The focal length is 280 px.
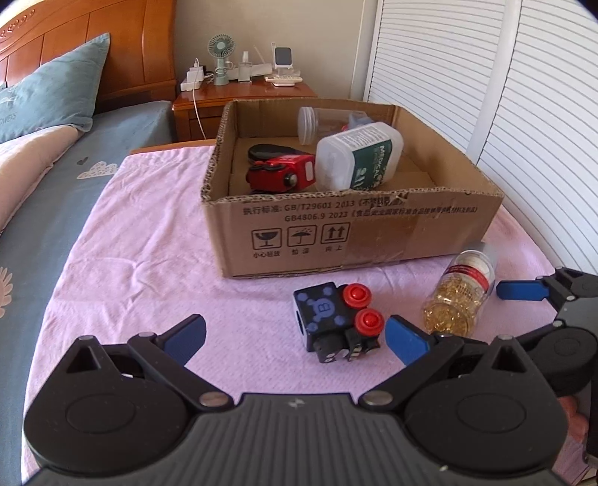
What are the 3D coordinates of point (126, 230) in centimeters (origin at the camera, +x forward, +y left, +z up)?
(25.1, 17.6, 2.1)

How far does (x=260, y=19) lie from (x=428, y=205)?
116.9cm

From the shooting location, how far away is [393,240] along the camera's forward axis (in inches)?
8.30

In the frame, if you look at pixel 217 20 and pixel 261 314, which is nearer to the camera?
pixel 261 314

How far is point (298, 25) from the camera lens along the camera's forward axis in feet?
2.975

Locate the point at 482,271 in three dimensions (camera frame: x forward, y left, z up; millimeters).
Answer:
(174, -139, -16)

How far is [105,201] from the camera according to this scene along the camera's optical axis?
0.281 metres

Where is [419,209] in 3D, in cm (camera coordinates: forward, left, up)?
(19.1, -9.2, 3.1)

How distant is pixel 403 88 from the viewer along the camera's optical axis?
85.6 centimetres

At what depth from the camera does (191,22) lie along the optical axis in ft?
2.591

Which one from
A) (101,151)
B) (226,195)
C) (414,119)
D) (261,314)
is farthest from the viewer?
(101,151)

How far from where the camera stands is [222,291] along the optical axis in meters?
0.210

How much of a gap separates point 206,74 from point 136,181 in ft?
2.894

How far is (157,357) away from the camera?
0.249ft

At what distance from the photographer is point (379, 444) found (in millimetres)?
44

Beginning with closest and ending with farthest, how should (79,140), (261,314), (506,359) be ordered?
(506,359) < (261,314) < (79,140)

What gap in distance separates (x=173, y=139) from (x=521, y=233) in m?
0.959

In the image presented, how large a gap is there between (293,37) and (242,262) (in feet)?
3.905

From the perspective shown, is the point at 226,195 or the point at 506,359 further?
the point at 226,195

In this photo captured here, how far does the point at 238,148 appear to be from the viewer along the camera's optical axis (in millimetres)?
346

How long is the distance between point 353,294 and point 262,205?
0.266 ft

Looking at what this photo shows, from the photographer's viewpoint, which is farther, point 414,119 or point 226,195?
point 414,119

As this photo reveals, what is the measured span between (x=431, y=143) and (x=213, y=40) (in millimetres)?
916
